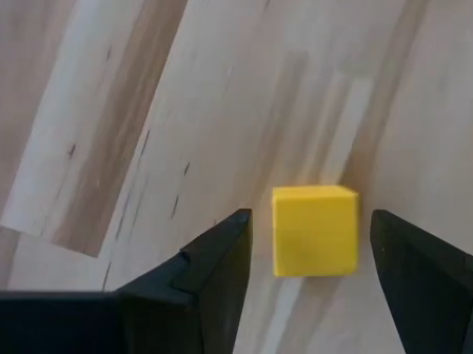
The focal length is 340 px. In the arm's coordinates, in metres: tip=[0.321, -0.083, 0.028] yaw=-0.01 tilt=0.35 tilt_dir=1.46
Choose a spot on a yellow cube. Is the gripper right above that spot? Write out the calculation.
Yellow cube: pixel (314, 231)
Going straight down, the gripper lands at: (313, 220)
Gap right in the picture ≈ 0.001 m
Gap up in the picture ≈ -0.004 m
Picture right, in the arm's axes = (cos(yaw), sin(yaw)) = (cos(-0.01), sin(-0.01)) = (1.000, -0.010)
Picture up, in the arm's axes = (-sin(yaw), cos(yaw)) = (0.010, 1.000)
Move = gap right × picture right + gap up × picture up = 0.001 × (1.000, -0.010) + (-0.004) × (0.010, 1.000) = (0.001, -0.004) m
New position = tip + move = (0.321, -0.083) + (0.001, -0.004) = (0.322, -0.087) m
Length of the move = √(0.001² + (-0.004)²) = 0.004 m
Lined up (within 0.02 m)? 0.004 < 0.02, so yes
